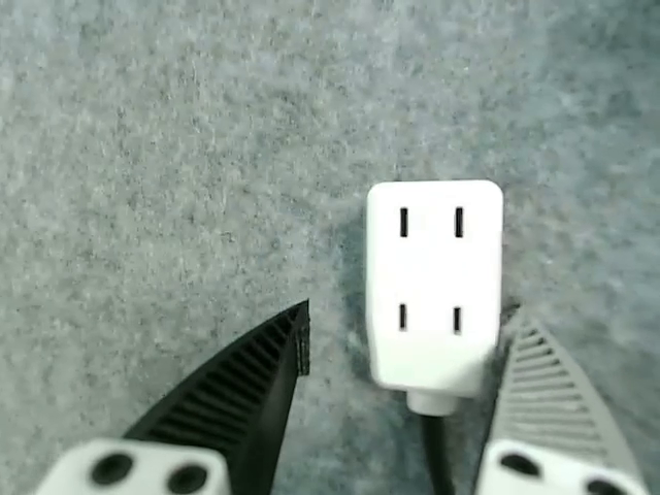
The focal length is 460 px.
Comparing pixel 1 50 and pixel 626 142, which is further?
pixel 1 50

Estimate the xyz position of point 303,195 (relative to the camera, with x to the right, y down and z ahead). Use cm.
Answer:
(-0.6, -1.4, 11.7)

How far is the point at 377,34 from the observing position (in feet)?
0.358

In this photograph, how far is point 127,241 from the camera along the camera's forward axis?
133mm

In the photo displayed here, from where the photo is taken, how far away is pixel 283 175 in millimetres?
118

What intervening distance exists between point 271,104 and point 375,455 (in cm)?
9.1

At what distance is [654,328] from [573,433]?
0.034 metres

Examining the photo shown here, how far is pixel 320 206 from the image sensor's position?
0.380 ft

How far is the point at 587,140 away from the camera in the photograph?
9.7cm

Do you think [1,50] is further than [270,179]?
Yes

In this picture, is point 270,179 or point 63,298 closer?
point 270,179

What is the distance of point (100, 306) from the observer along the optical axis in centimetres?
13.7

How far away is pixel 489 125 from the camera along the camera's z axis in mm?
103

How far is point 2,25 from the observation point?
0.461 feet

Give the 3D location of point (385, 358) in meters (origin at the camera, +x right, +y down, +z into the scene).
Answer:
(0.013, 0.024, 0.102)

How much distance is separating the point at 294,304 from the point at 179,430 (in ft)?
0.142

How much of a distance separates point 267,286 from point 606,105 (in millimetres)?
86

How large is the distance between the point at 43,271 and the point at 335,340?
94 millimetres

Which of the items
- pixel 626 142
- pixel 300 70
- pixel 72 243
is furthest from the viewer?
pixel 72 243

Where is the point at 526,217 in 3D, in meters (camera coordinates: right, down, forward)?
(0.043, -0.007, 0.101)

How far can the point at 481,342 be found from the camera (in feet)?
0.318

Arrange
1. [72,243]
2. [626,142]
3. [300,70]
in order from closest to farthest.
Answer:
[626,142], [300,70], [72,243]

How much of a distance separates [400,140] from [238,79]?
0.045m
